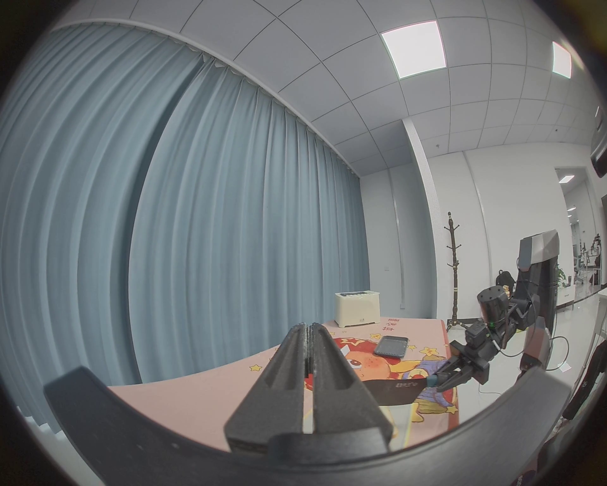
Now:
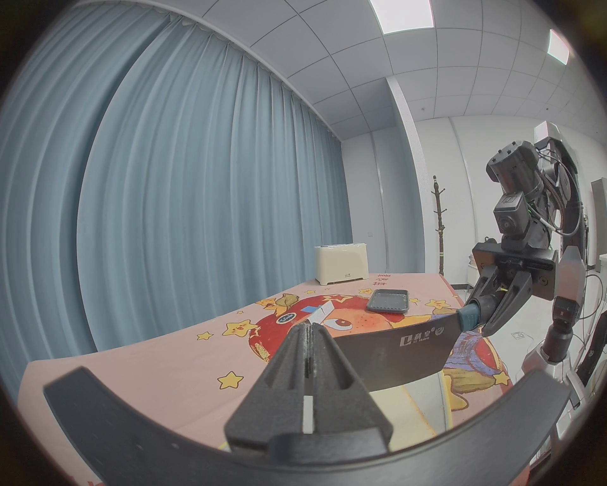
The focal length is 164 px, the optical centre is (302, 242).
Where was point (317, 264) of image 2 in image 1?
[336, 309]
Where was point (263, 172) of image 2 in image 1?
[290, 216]
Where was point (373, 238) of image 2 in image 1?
[389, 271]
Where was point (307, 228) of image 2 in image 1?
[327, 265]
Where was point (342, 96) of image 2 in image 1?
[361, 137]
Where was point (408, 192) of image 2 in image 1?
[423, 227]
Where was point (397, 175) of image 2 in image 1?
[413, 210]
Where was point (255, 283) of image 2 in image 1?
[279, 316]
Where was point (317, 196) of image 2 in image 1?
[337, 233]
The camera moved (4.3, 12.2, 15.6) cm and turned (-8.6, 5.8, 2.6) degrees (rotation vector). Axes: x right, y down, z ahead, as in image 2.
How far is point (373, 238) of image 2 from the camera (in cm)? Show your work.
In image 1: (389, 271)
Lens distortion: too large to triangulate
Estimated depth ≈ 274.9 cm
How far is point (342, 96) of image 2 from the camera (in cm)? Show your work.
In image 1: (361, 137)
Lens distortion: too large to triangulate
Estimated depth ≈ 181.1 cm
